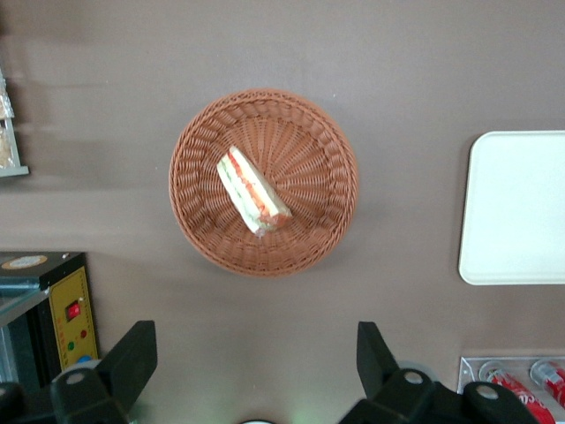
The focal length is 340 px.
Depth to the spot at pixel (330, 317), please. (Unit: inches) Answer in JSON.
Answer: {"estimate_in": 25.1}
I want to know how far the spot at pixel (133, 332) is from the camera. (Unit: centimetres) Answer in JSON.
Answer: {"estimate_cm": 13.3}
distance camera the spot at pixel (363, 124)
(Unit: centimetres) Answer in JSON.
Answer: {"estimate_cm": 56.0}
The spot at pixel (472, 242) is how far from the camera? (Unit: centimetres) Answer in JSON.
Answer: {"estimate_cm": 59.8}
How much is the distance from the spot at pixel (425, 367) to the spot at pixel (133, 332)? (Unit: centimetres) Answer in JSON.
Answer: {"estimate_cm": 66.8}
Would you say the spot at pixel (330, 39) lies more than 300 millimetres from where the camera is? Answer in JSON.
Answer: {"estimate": true}
